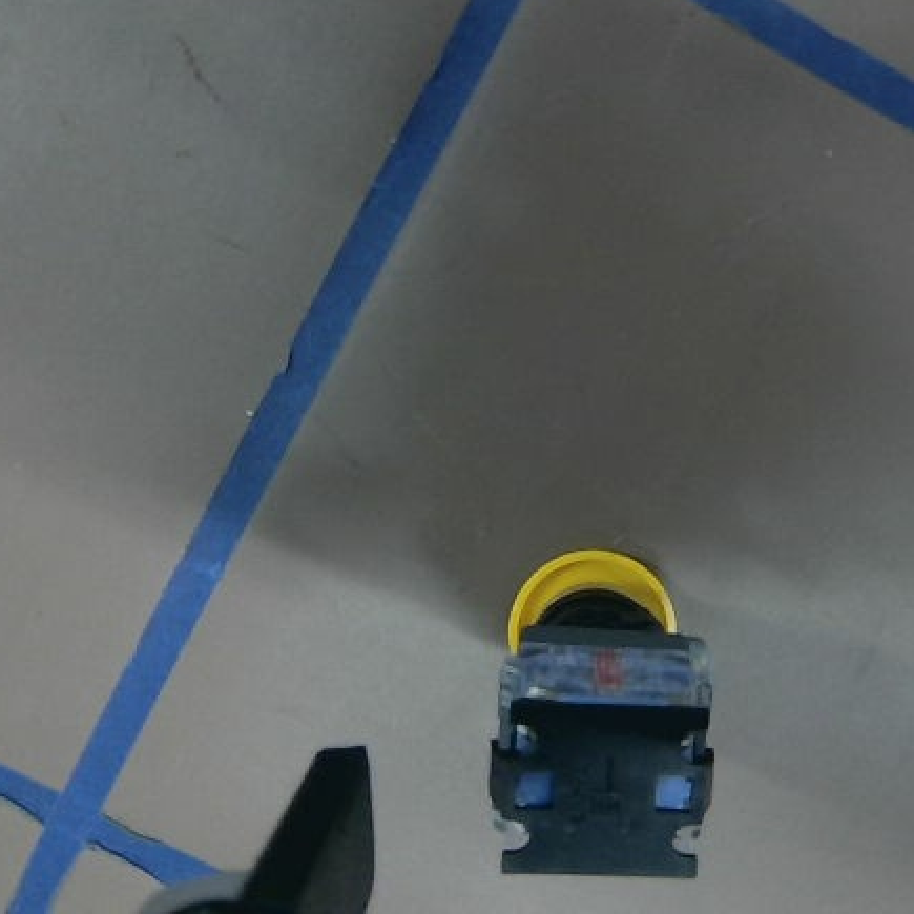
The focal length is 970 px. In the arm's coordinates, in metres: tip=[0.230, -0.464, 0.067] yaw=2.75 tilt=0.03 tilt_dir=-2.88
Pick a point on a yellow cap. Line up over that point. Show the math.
Yellow cap: pixel (587, 568)
Spot straight below the gripper: (661, 763)
Offset right in the image ≈ -0.011 m
Offset up in the image ≈ 0.016 m
Image right, in the arm's axes = (cos(yaw), sin(yaw)) = (cos(2.75), sin(2.75)) = (-0.924, 0.382)
Image up, in the arm's axes = (-sin(yaw), cos(yaw)) = (-0.382, -0.924)
Move = offset right × image right + offset up × image up = -0.011 × (-0.924, 0.382) + 0.016 × (-0.382, -0.924) = (0.004, -0.019) m
Target = tip + move = (0.230, -0.464) + (0.004, -0.019) = (0.234, -0.483) m
Distance to move = √(0.004² + (-0.019)²) = 0.019 m
Lined up before moving (within 0.02 m)? 0.019 < 0.02, so yes
